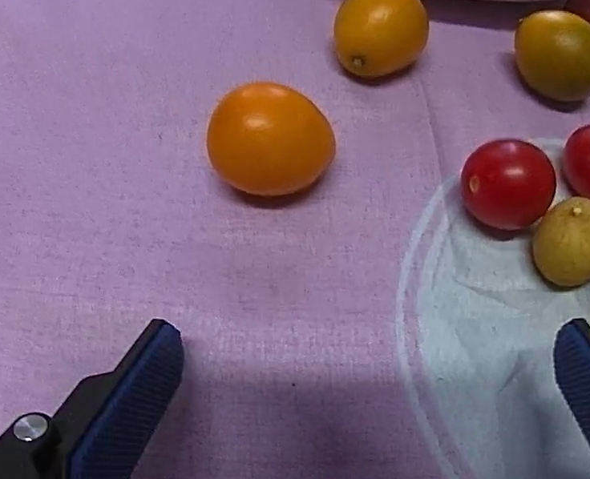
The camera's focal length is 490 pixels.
how far away is the spot at pixel (531, 146) from the camera in this shot
Measure in centimeters. Digits only. 14
Find the distance between the spot at pixel (125, 40) and the camera. Measure in centimeters. Digits only. 19
Distance of the spot at pixel (296, 15) from the lens (centimeters)? Digits only. 21
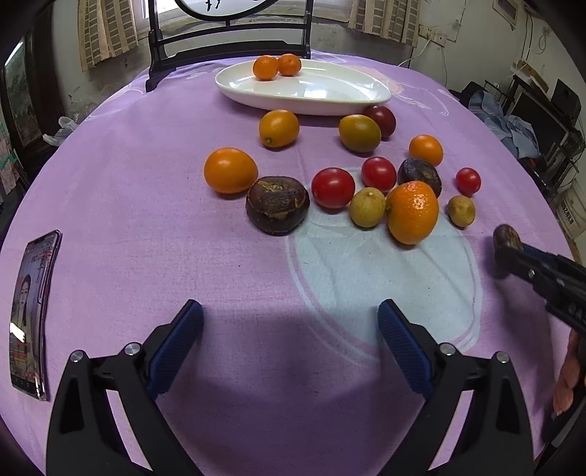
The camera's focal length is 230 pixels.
how far away is the spot at pixel (256, 53) from the camera in this shot
Measure in centimeters. Digits only. 36
Find the distance between the spot at pixel (283, 238) and the camera. Measure in centimeters. Digits only. 14
Distance of the spot at pixel (197, 356) from the lens (centimeters)? Digits only. 10
